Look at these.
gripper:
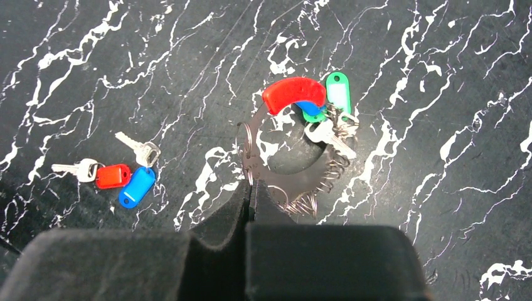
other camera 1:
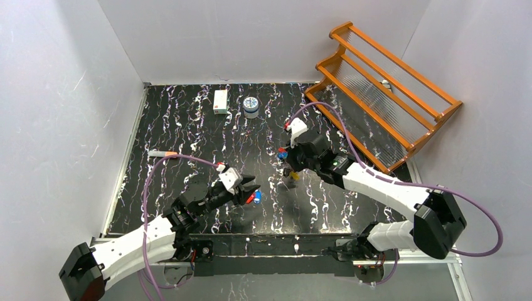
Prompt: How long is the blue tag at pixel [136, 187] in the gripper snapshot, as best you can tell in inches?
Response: 2.0 inches, roughly.

